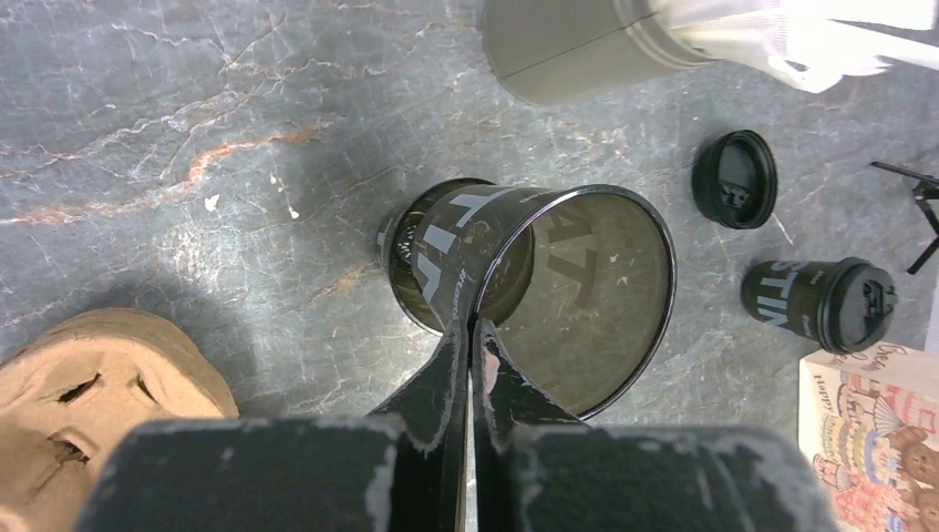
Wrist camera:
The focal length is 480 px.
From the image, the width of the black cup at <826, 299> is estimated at 78 millimeters.
